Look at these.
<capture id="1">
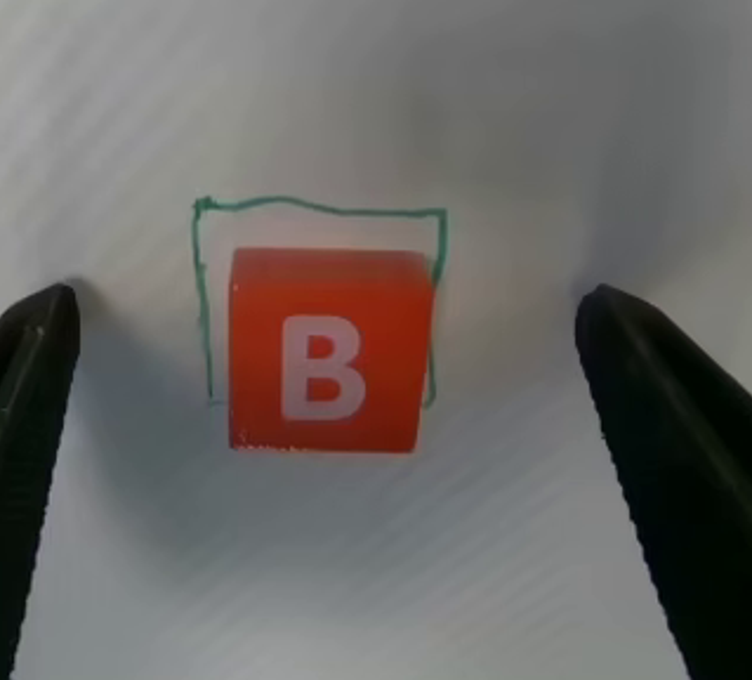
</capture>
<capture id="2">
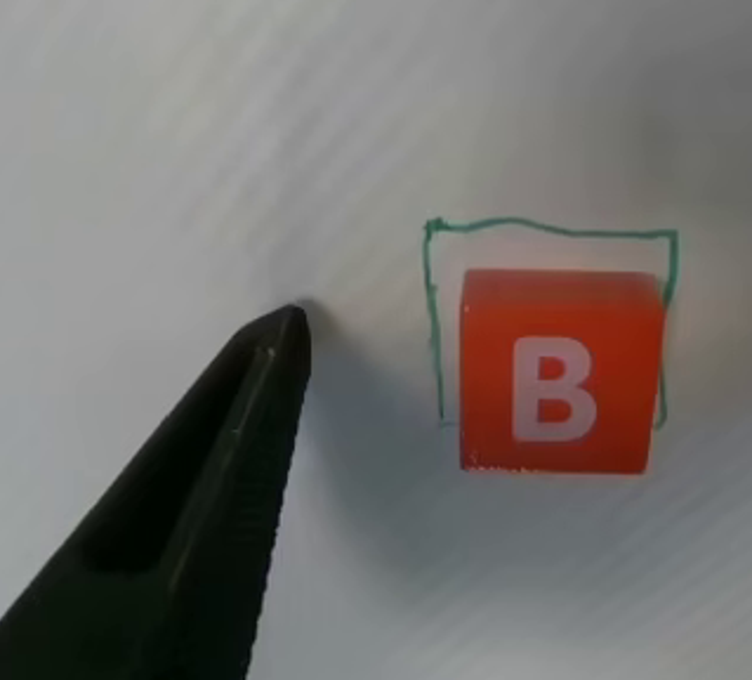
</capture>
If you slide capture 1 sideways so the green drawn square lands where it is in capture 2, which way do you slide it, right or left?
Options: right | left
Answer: right
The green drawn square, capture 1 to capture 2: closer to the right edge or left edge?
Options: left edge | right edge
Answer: right edge
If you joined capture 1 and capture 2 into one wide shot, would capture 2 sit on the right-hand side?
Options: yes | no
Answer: no
